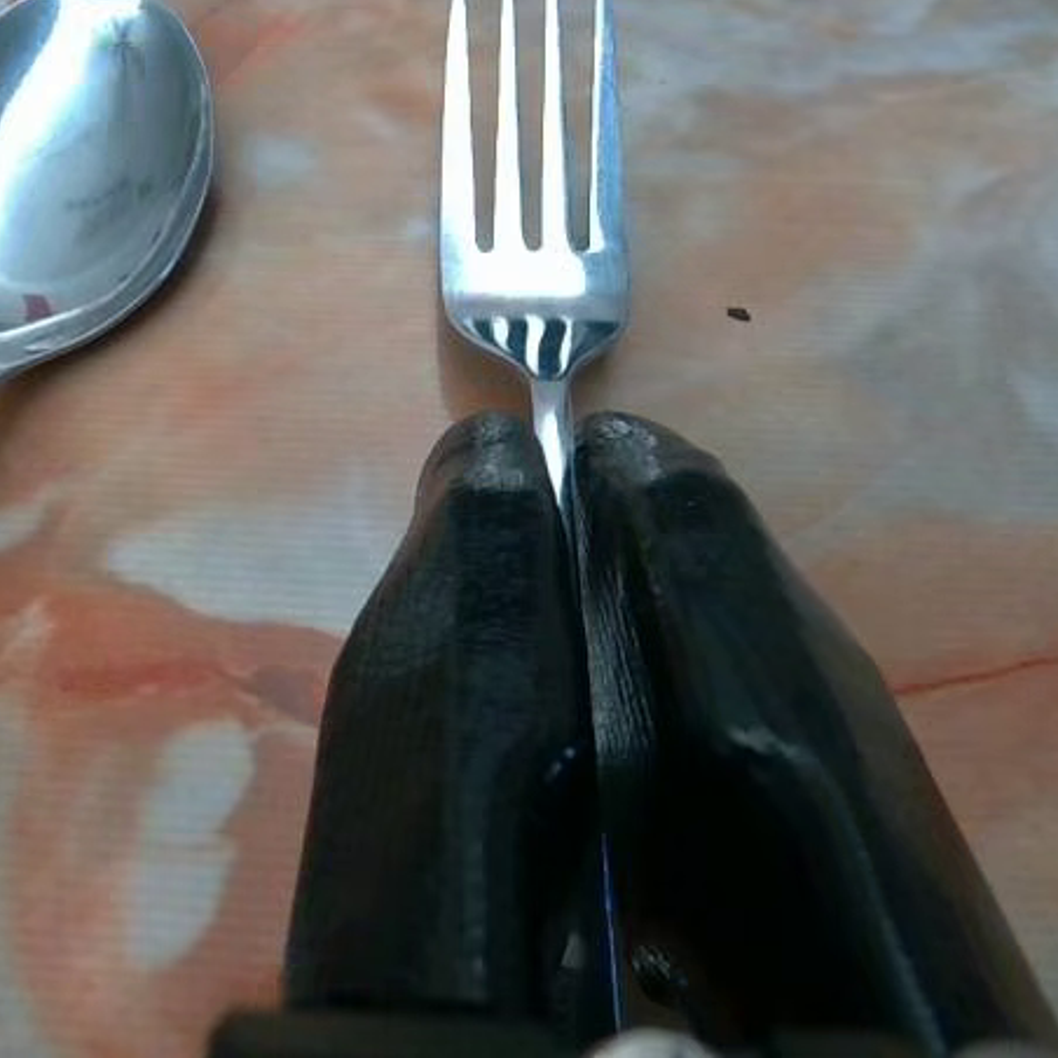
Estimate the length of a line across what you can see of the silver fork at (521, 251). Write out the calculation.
Real size ≈ 2.5 cm
Edges: (441, 251), (626, 251)
Apparent size = 626 - 441 = 185 px
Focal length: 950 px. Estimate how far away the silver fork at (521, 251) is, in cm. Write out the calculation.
Depth = focal length * real size / apparent size = 950 * 2.5 / 185 = 12.8 cm
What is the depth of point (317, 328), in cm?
12.0
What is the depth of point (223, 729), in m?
0.095
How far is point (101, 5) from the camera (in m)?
0.124
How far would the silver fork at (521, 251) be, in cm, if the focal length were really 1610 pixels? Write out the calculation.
Depth = focal length * real size / apparent size = 1610 * 2.5 / 185 = 21.8 cm
